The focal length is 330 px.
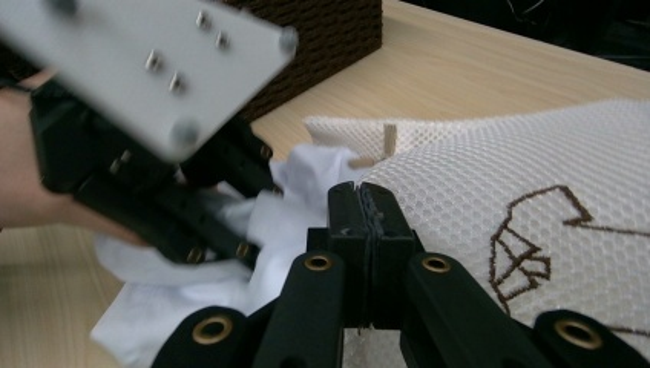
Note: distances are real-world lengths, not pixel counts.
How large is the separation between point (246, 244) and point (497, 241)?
105 millimetres

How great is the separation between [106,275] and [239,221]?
17.7cm

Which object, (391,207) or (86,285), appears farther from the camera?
(86,285)

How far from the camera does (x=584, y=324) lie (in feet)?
0.18

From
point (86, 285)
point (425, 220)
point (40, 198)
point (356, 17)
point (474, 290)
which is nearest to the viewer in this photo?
point (474, 290)

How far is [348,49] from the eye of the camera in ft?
1.31

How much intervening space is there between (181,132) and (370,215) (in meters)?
0.06

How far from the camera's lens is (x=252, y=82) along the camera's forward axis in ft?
0.33

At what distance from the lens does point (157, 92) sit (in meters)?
0.09

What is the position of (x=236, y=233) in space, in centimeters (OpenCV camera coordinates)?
(-4.1, 2.4, 15.7)

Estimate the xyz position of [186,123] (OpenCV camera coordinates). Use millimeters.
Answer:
(-38, -16, 90)

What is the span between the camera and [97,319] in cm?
24.2

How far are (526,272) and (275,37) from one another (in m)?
0.11

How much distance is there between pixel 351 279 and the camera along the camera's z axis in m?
0.08

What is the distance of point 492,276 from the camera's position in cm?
10.4

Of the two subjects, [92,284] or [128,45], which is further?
[92,284]

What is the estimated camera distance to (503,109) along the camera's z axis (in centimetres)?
32.4
